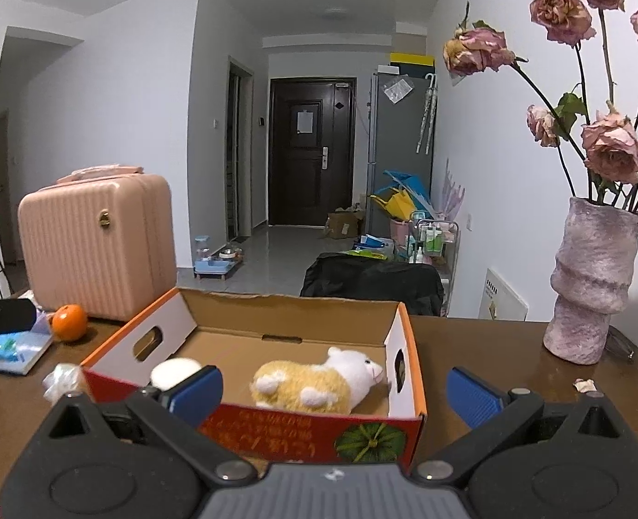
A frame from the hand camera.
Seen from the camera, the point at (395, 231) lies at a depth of 8.7ft.
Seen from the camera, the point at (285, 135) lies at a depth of 15.0ft.
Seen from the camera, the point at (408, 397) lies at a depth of 0.9ft.
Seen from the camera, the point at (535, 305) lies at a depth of 3.1ft.
